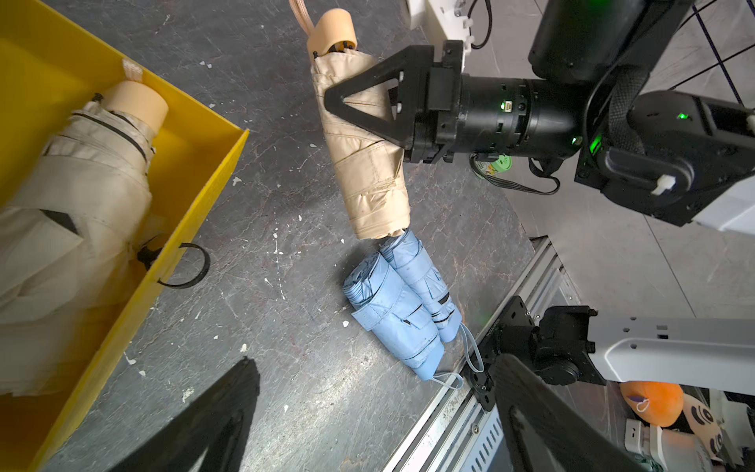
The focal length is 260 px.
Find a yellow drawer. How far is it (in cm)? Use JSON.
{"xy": [203, 135], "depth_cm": 20.2}
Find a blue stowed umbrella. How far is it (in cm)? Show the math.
Position in the image: (391, 313)
Opposite edges: (353, 270), (438, 364)
Size in the image = √((438 - 353)² + (364 - 270)²) = 127 px
True size ≈ 16.5 cm
Distance = focal length × true size / size in the image = 260 × 16.5 / 127 = 33.8 cm
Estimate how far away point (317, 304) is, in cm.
31.5
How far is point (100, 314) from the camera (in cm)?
13.3
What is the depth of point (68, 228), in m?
0.127
